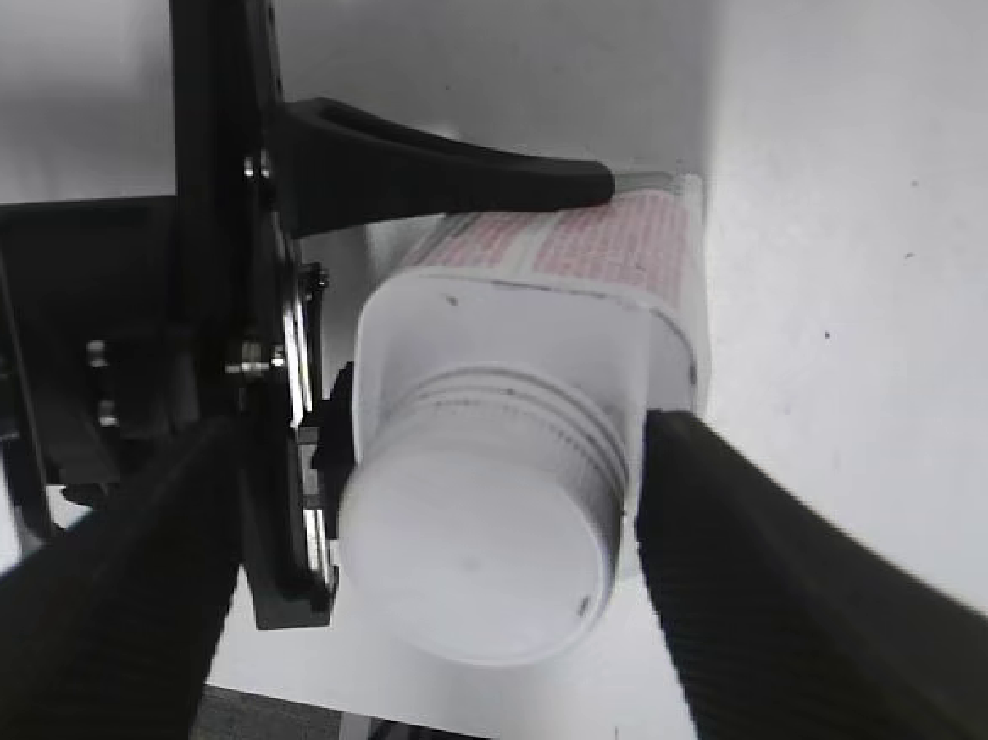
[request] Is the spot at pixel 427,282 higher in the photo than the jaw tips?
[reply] Yes
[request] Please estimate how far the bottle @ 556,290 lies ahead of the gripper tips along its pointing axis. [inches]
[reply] Around 0.5 in
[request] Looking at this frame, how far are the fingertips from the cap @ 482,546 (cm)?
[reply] Around 1.8 cm
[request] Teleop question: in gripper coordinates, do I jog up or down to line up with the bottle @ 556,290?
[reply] Up
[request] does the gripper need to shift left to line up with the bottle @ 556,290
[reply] No
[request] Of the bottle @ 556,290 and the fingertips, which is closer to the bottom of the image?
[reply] The fingertips
